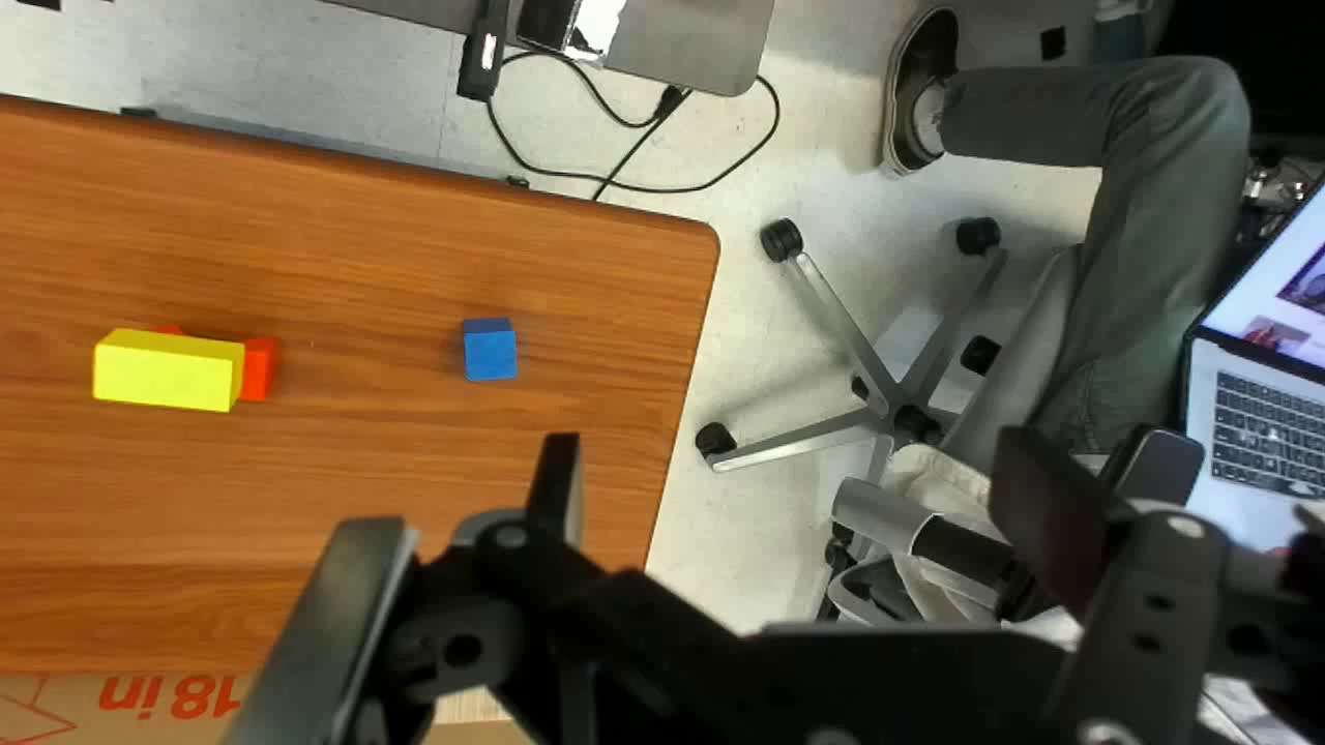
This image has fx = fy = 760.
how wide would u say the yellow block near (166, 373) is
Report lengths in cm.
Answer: approx. 3.6 centimetres
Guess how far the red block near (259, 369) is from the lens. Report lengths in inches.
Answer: approx. 16.4 inches
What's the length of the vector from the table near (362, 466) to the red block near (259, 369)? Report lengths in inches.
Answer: approx. 3.6 inches
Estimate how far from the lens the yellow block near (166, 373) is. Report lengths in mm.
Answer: approx. 371 millimetres
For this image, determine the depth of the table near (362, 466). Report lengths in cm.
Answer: approx. 47.9 centimetres
